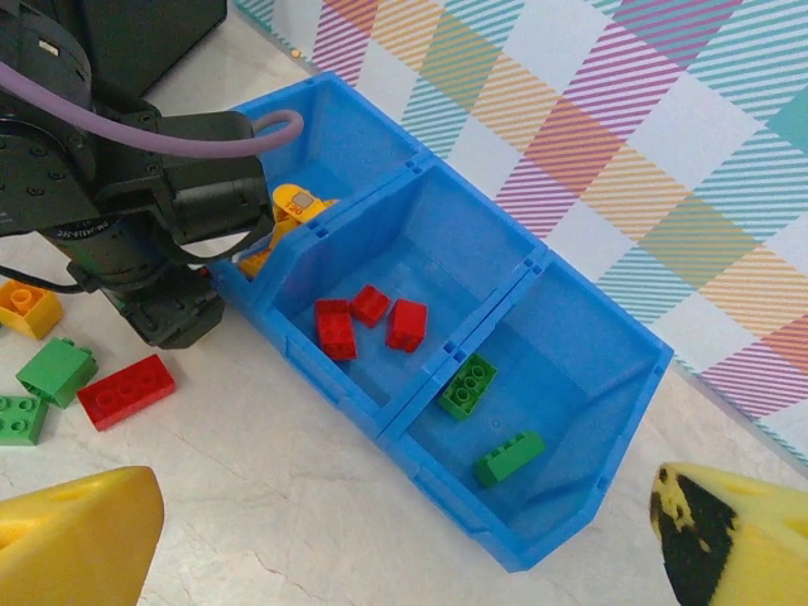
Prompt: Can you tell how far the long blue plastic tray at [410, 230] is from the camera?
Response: About 576 millimeters.

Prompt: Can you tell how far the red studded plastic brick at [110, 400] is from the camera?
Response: About 385 millimeters.

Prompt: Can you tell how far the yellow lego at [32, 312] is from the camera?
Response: About 384 millimeters.

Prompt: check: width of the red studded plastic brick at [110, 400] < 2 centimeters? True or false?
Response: False.

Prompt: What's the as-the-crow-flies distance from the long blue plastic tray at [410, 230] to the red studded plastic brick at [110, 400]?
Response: About 346 millimeters.

